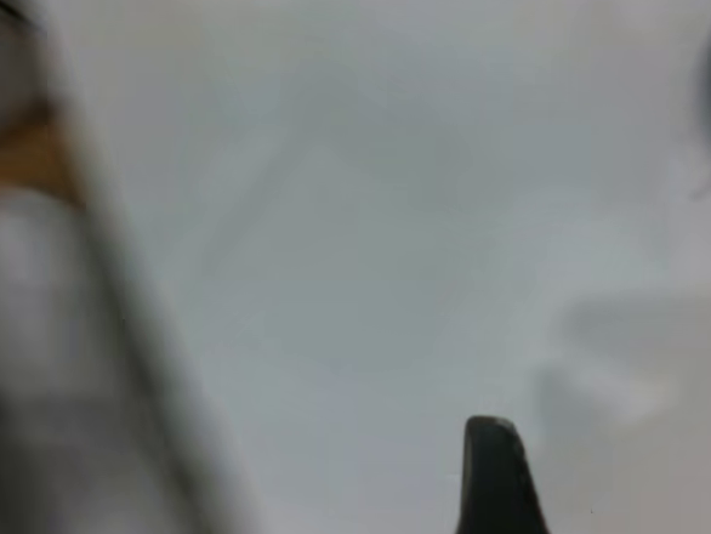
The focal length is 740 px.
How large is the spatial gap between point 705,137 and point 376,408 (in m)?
0.167

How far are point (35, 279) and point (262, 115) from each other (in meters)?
0.136

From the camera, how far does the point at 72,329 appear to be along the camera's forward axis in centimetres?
34.9

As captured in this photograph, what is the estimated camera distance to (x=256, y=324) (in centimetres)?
33.0

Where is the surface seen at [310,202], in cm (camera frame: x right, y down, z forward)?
(-2.0, -2.9, 32.6)

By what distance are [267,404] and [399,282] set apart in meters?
0.081

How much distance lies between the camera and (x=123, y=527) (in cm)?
33.2

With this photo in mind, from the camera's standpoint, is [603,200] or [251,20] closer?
[603,200]

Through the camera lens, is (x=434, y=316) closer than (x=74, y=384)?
Yes

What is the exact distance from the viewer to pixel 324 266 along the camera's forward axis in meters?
0.322

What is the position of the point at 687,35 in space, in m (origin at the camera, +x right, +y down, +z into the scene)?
(0.127, -0.089, 0.286)

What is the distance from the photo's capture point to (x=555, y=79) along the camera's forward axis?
299 millimetres

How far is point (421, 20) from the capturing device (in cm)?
31.7

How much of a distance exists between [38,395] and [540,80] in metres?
0.267

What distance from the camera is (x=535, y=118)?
30.0cm

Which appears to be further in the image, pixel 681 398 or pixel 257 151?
pixel 257 151

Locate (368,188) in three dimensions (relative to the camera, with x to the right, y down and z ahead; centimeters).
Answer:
(0.6, -3.4, 31.8)

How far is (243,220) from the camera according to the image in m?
0.334

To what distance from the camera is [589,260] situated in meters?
0.290

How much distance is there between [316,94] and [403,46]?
4.3cm

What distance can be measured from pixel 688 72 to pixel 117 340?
0.270 metres
